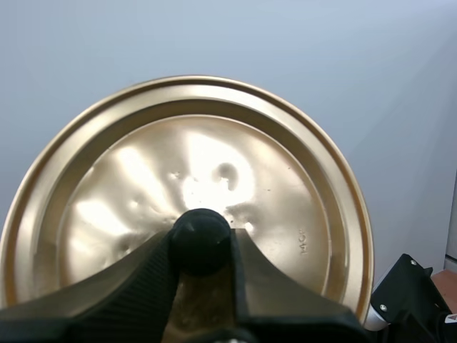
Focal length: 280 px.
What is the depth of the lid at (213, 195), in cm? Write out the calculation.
Actual size: about 17.1 cm
Edges: (19, 188), (364, 201)
Size in the image = sqrt((364 - 19)^2 + (201 - 188)^2) = 345 px
Depth = focal length * actual size / size in the image = 280 * 17.1 / 345 = 13.9 cm
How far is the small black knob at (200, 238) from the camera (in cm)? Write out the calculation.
Actual size: about 2.8 cm
Edges: (200, 209), (200, 275)
Size in the image = 275 - 209 = 66 px
Depth = focal length * actual size / size in the image = 280 * 2.8 / 66 = 11.9 cm
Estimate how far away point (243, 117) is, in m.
0.16
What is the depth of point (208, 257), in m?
0.11
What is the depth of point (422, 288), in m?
0.29
